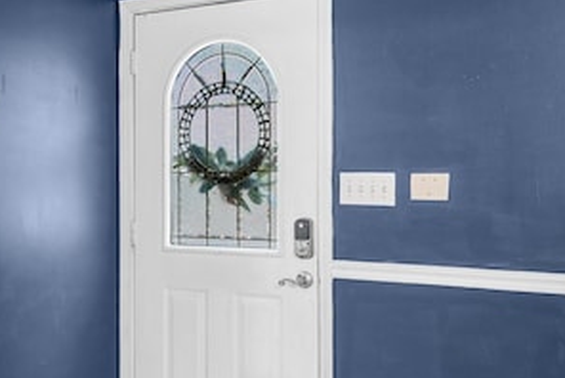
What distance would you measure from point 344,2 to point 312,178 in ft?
2.41

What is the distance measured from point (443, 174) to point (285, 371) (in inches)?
41.9

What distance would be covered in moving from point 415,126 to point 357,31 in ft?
1.52

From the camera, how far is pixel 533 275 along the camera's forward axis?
2925 mm

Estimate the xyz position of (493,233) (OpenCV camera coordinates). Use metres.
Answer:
(0.78, 0.17, 2.99)

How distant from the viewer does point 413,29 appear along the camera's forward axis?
312 centimetres

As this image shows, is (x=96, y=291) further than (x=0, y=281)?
Yes

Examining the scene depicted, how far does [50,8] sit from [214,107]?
33.1 inches

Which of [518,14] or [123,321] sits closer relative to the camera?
[518,14]

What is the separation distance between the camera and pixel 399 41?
10.3ft

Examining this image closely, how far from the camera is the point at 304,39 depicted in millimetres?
3285

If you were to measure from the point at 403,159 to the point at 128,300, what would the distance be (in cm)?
148

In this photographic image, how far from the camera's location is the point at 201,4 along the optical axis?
3.49 metres

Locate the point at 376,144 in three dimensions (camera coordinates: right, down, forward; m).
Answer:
(0.37, -0.18, 3.17)

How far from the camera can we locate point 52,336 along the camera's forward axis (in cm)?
325

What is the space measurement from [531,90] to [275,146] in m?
1.03

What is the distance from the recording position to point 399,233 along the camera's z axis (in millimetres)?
3137

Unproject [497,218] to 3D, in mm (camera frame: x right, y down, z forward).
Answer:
(794, 113, 2991)

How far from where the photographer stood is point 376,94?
318cm

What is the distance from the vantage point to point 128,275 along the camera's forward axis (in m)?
3.64

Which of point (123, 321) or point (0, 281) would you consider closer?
point (0, 281)
